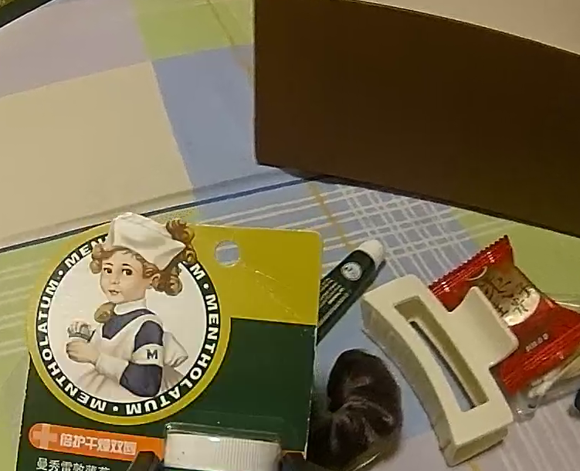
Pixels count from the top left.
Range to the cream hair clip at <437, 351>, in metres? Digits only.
0.250
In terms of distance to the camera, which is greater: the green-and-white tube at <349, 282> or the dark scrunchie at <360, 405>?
green-and-white tube
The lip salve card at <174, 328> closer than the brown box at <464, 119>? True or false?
True.
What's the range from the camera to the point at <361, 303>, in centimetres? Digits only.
26.1
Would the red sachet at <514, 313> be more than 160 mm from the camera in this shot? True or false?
True.
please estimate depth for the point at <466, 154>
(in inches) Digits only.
12.3
